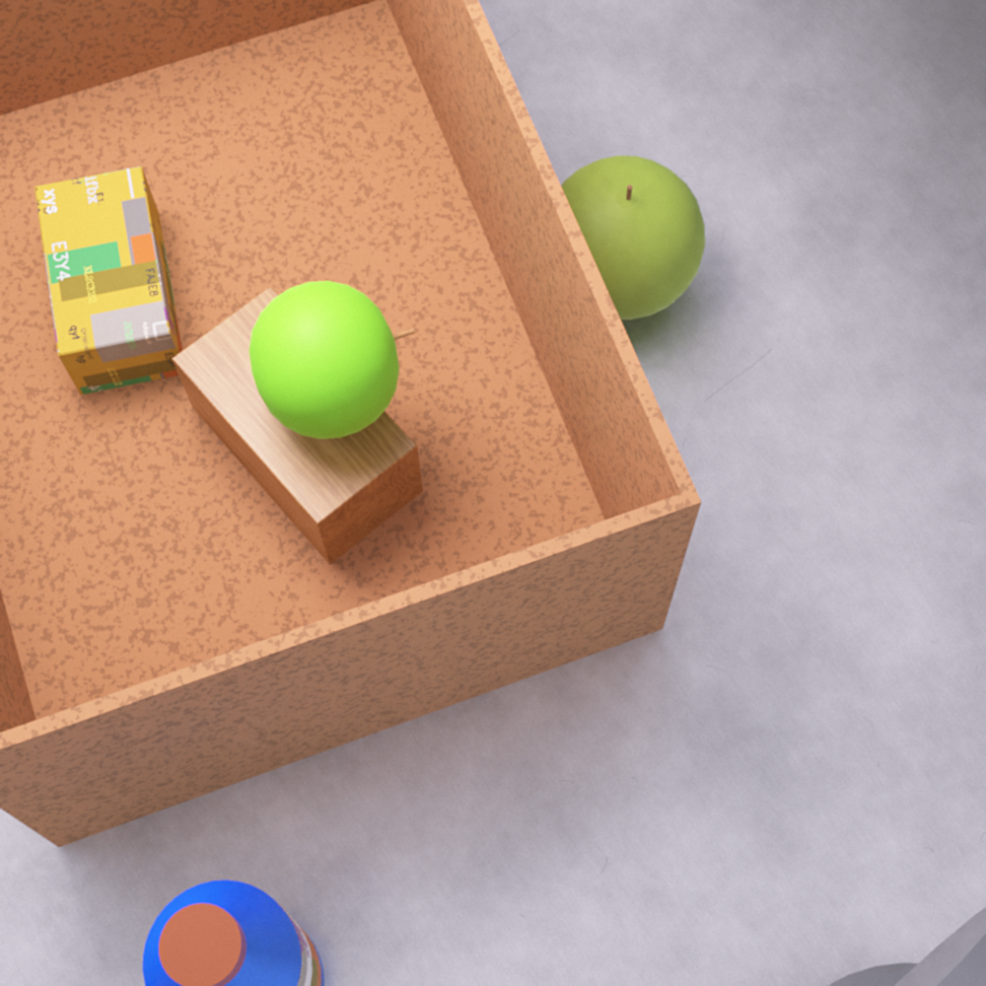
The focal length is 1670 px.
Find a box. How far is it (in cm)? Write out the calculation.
Location: (108, 280)
Opposite edges: (90, 175), (126, 385)
Size in the image = sqrt((126 - 90)**2 + (385 - 175)**2) = 213 px
True size ~ 10.7 cm
Depth = focal length * true size / size in the image = 1670 * 10.7 / 213 = 83.9 cm
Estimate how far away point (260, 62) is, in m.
0.919
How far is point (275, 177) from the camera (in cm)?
89.2
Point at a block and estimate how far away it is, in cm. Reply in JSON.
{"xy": [290, 462], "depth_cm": 76.9}
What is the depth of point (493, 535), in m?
0.817
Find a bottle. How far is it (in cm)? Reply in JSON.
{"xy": [229, 941], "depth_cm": 60.5}
